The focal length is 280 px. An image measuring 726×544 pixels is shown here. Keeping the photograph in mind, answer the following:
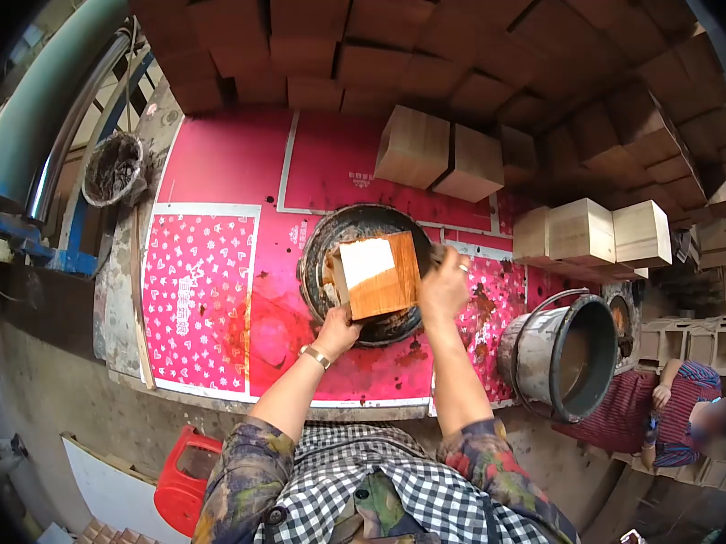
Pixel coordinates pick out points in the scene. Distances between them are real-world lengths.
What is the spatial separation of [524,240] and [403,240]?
14.97 inches

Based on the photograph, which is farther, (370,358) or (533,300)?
(533,300)

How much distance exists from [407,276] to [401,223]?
0.607 feet

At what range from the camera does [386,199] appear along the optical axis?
611 mm

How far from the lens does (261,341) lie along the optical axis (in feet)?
1.719

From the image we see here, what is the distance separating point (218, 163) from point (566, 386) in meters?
1.039

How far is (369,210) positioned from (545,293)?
1.819ft

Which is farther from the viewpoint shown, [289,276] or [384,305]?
[289,276]

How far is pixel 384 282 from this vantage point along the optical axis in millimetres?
453

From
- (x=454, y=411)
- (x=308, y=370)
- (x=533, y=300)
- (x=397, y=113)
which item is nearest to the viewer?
(x=454, y=411)

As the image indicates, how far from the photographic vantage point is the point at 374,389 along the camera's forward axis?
559mm

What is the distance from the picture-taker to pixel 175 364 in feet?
1.560

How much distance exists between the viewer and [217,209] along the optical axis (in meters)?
0.539

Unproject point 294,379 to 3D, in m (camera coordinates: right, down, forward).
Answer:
(-0.100, 0.154, 0.372)

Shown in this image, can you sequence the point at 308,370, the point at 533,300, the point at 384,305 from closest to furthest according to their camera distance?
the point at 308,370
the point at 384,305
the point at 533,300

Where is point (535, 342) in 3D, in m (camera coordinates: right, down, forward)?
(0.355, 0.144, 0.484)

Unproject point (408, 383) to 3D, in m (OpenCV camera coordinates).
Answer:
(0.098, 0.245, 0.575)

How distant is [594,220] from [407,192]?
43.3 centimetres

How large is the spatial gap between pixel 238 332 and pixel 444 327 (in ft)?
1.297

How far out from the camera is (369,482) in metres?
0.224

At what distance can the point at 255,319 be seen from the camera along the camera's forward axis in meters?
0.531

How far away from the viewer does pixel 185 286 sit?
505 millimetres

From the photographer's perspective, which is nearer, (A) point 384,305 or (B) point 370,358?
(A) point 384,305
